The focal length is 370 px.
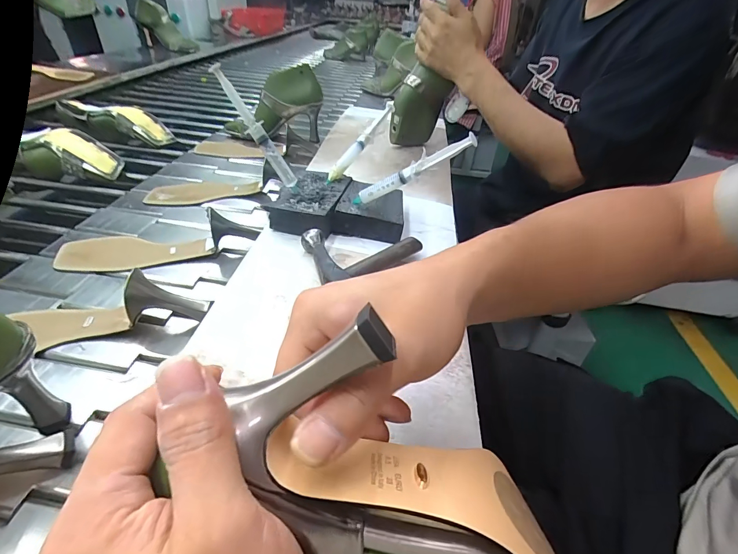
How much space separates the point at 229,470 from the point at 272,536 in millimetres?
26

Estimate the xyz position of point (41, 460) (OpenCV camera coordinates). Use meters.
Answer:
(-0.239, 0.134, 0.270)

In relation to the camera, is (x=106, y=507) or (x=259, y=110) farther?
(x=259, y=110)

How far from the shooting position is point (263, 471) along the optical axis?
146 mm

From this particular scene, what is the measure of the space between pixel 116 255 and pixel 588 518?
63.5 centimetres

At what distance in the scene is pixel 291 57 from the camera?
7.727ft

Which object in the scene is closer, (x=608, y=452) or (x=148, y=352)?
(x=148, y=352)

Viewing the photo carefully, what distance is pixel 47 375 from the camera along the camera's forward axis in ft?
1.126

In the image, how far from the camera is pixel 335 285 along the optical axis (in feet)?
0.664

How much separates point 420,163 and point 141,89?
120.5cm

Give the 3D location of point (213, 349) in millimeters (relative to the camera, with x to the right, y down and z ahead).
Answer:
(-167, 78, 394)

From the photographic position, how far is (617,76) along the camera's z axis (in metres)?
0.602

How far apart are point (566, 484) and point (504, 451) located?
2.82 inches

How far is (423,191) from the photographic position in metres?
0.601

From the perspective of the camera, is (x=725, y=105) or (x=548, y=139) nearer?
(x=548, y=139)

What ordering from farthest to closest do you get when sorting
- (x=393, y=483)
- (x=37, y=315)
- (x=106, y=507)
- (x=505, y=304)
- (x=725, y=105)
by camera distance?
(x=725, y=105) → (x=37, y=315) → (x=505, y=304) → (x=393, y=483) → (x=106, y=507)

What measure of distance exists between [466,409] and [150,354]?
0.313 meters

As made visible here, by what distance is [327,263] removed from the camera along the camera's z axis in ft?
1.266

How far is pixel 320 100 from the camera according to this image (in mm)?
836

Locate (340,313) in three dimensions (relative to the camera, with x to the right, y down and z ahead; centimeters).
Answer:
(-1.5, 1.9, 18.9)

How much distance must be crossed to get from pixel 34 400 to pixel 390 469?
11.94 inches

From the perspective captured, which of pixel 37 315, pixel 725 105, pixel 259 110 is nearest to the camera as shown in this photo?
pixel 37 315

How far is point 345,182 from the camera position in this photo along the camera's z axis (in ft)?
1.698
